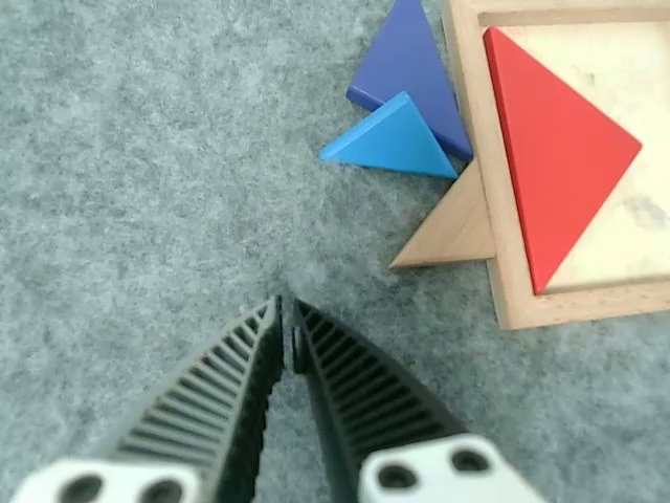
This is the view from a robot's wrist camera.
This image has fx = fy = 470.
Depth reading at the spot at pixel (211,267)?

About 146 millimetres

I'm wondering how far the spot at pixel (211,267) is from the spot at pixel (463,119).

About 100 millimetres

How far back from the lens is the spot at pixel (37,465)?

About 131 millimetres

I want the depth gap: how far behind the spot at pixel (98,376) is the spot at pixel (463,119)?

About 30 millimetres

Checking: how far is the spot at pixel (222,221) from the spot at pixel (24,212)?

About 59 millimetres

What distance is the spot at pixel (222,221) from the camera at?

About 149 millimetres

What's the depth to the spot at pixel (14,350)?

About 137 millimetres

